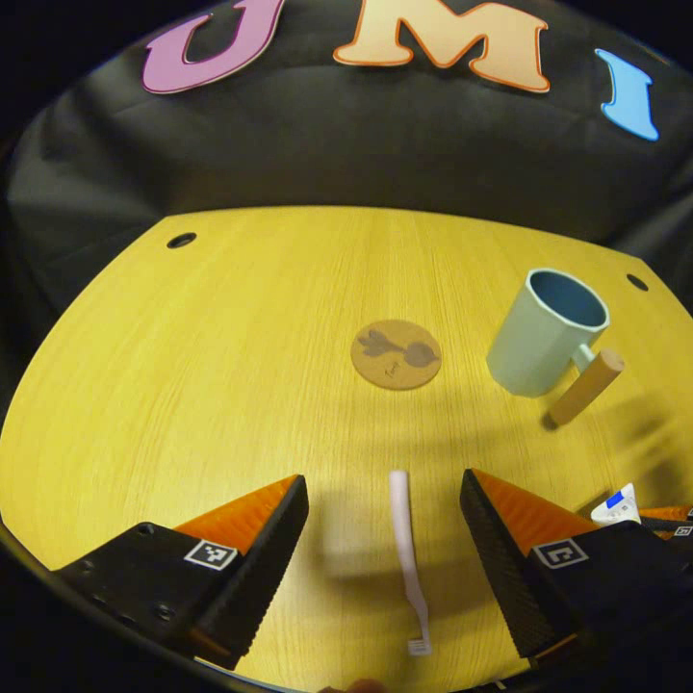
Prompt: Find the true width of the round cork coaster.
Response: About 0.080 m.

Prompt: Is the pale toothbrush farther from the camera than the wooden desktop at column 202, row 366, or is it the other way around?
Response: The wooden desktop, by depth.

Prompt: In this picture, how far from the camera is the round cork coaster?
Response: Around 0.273 m.

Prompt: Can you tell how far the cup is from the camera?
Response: It's roughly 0.203 m from the lens.

